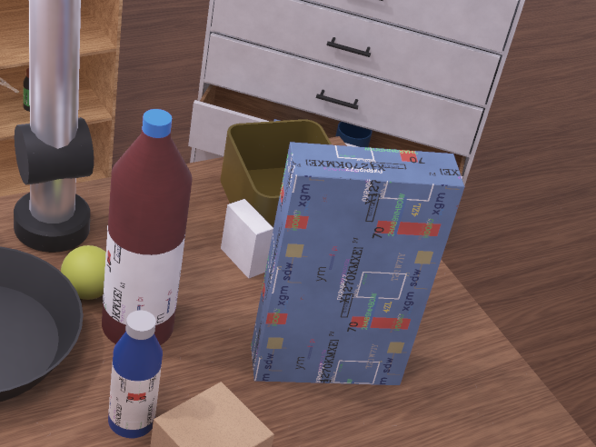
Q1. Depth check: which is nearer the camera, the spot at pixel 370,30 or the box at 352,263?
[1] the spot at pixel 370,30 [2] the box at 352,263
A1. 2

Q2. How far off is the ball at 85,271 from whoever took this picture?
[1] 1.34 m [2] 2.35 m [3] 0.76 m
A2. 1

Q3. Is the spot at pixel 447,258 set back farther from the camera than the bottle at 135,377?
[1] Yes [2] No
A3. 1

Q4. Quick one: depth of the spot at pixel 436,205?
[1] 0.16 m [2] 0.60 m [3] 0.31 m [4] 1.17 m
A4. 4

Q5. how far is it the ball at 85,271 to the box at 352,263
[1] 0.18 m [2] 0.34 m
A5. 2

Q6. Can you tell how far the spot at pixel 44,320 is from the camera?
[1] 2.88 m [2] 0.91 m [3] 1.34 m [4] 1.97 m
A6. 3

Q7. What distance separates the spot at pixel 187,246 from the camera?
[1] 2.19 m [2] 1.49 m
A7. 2

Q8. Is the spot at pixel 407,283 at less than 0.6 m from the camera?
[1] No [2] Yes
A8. 1

